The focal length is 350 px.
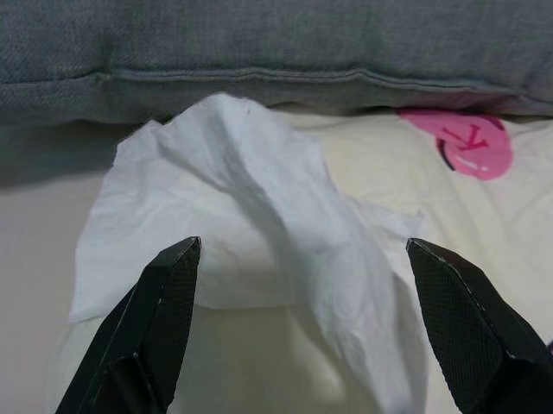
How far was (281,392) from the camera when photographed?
0.422 ft

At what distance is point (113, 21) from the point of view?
0.135m

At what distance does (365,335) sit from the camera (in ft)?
0.334

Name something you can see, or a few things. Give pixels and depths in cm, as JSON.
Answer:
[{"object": "crumpled white tissue", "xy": [260, 224], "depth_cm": 13.9}]

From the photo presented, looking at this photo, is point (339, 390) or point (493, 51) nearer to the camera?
point (339, 390)

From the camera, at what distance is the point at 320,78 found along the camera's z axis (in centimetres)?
16.7

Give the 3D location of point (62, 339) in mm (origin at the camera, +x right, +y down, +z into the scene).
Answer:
(-105, 68, 171)

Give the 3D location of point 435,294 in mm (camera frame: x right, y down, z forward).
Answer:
(43, 25, 95)

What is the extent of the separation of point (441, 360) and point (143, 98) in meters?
0.152

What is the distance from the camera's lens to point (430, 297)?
97 mm

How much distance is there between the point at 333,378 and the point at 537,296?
10.5cm

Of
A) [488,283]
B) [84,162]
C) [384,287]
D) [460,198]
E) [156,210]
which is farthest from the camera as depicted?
[84,162]

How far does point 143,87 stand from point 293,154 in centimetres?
8.0

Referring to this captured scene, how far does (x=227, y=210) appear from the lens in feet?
0.479

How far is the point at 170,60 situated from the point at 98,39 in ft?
0.091

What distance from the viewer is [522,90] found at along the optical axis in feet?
0.642

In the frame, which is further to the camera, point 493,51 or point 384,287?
point 493,51

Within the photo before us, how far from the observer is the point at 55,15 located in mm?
129
